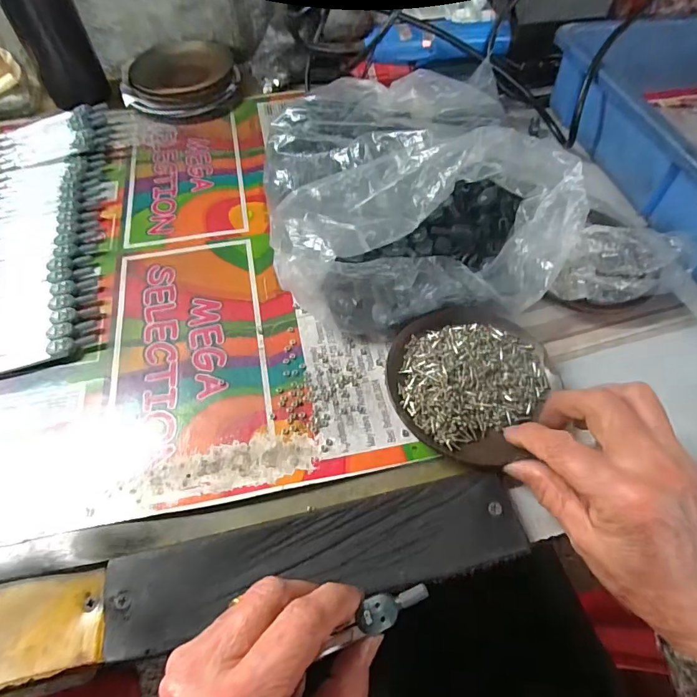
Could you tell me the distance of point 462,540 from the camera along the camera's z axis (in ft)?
0.817

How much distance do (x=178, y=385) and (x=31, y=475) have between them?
0.099m

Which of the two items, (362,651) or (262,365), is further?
(262,365)

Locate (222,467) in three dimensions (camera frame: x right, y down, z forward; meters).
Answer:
(-0.079, 0.074, 0.277)

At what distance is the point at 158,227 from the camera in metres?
0.398

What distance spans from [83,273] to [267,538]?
264mm

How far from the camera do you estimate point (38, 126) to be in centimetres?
46.1

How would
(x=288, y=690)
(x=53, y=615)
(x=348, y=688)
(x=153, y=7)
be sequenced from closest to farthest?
(x=288, y=690)
(x=348, y=688)
(x=53, y=615)
(x=153, y=7)

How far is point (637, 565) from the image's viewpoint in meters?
0.208

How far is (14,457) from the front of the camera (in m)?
0.278

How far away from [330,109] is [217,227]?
0.156 meters

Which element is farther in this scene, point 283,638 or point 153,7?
point 153,7

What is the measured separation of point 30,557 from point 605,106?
0.573 meters

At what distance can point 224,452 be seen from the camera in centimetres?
28.2

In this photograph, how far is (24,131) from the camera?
462 millimetres

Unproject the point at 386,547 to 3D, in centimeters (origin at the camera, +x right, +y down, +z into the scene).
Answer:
(2.1, 11.1, 24.8)

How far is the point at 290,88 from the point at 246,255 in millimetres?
272

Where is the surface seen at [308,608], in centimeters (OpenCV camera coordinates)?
(-1.6, 10.5, 17.9)

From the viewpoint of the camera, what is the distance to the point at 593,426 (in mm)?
234

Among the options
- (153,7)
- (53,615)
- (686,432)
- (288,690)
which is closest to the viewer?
(288,690)

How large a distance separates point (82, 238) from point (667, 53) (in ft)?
2.029

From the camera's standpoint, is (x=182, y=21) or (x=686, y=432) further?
(x=182, y=21)

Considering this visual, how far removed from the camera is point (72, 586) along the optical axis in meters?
0.239
